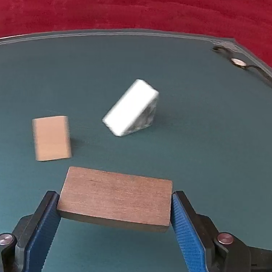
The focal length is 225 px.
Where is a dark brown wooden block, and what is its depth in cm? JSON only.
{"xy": [115, 199], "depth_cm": 11.4}
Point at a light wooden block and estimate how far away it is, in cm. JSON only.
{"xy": [52, 138], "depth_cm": 19.7}
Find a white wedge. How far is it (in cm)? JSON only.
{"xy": [131, 108], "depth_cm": 22.6}
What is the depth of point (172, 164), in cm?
20.6
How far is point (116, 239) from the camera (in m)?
0.151
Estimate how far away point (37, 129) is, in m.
0.197
